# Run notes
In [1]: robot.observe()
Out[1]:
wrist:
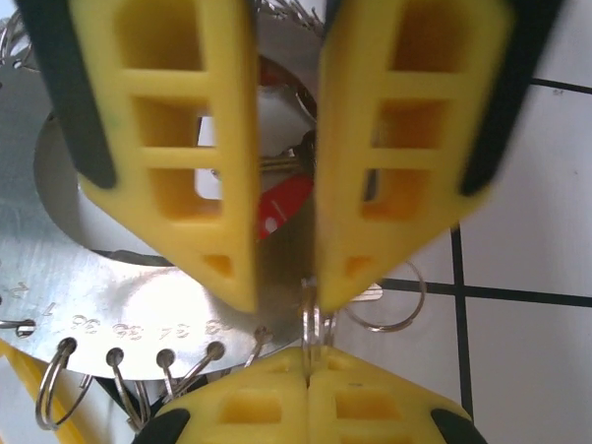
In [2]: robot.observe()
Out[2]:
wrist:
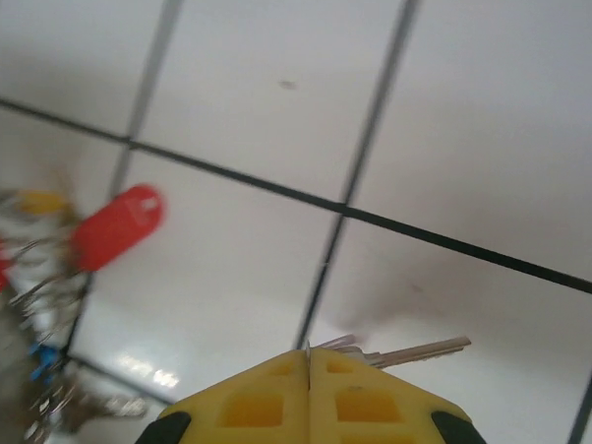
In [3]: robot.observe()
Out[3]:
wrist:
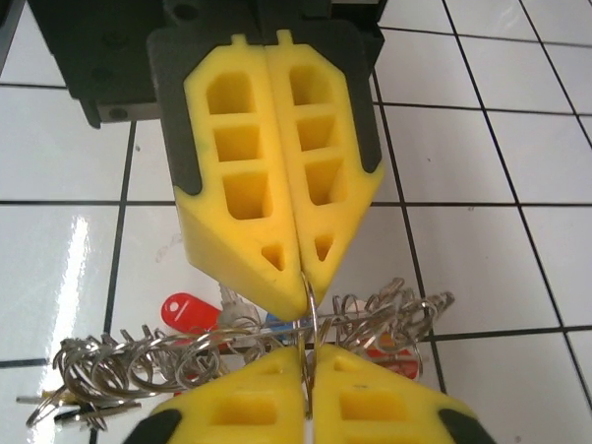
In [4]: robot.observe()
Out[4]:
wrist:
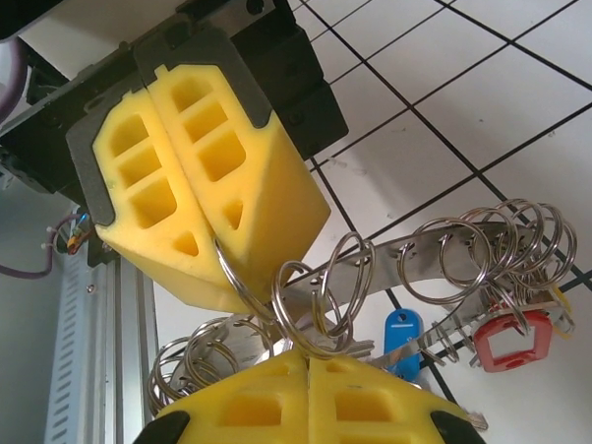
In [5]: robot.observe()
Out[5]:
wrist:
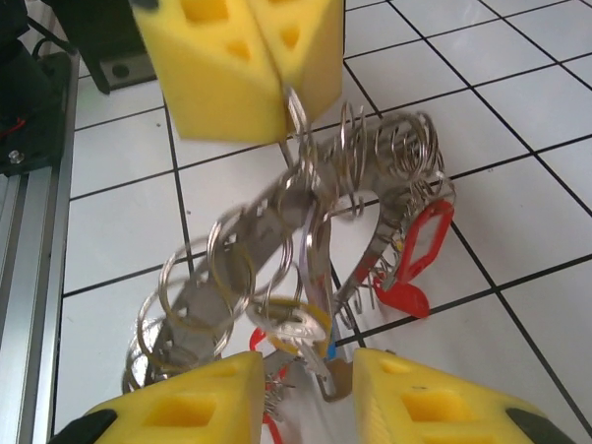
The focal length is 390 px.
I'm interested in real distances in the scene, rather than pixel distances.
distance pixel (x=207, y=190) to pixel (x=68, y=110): 22 cm
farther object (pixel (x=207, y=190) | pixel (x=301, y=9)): pixel (x=207, y=190)
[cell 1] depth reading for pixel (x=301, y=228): 11 cm
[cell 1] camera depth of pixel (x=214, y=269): 7 cm
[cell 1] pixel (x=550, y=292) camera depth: 14 cm
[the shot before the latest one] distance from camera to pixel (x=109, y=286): 42 cm
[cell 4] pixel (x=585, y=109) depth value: 27 cm
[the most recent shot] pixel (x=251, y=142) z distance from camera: 9 cm
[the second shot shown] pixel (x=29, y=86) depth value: 19 cm
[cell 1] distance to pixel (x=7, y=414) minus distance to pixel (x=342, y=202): 4 cm
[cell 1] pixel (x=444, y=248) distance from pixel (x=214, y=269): 10 cm
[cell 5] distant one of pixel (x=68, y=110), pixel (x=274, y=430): pixel (x=68, y=110)
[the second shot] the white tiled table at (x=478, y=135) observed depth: 14 cm
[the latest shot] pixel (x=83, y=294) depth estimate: 29 cm
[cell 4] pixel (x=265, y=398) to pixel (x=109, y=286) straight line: 40 cm
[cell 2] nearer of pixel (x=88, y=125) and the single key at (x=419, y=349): the single key at (x=419, y=349)
